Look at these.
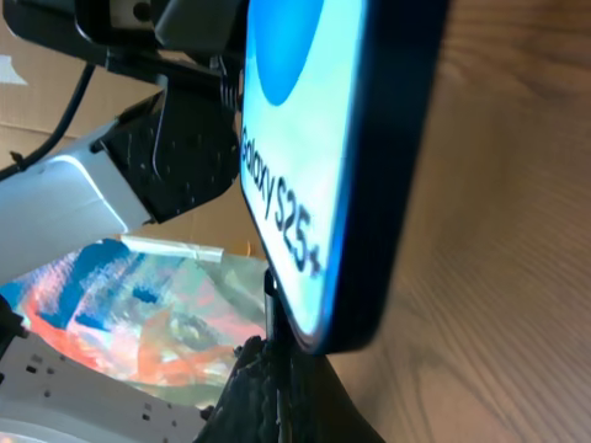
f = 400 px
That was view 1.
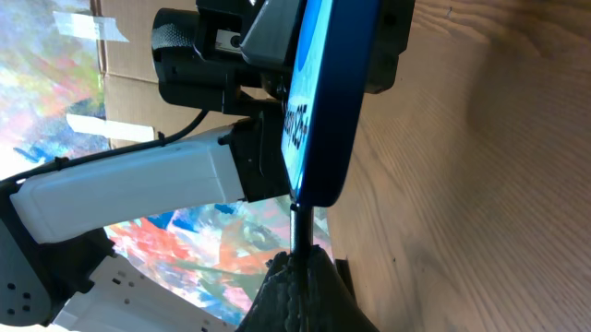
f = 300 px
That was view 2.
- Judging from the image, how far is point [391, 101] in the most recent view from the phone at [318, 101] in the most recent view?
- 44.8 cm
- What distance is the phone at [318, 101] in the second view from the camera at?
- 4.6 cm
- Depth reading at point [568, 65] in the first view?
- 24.0 cm
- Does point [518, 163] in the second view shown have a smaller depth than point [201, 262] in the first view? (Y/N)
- Y
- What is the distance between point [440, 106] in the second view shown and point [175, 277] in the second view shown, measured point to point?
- 111.6 cm
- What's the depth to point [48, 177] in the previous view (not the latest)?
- 20.7 cm
